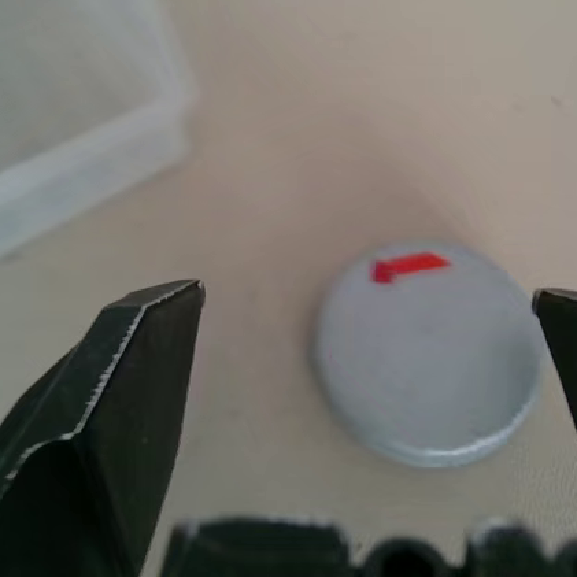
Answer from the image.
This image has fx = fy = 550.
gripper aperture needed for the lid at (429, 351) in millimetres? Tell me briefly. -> The physical width of the lid at (429, 351) comes out to 53 millimeters.
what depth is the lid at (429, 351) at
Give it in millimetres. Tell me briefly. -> The estimated depth of the lid at (429, 351) from the camera is 124 millimeters.
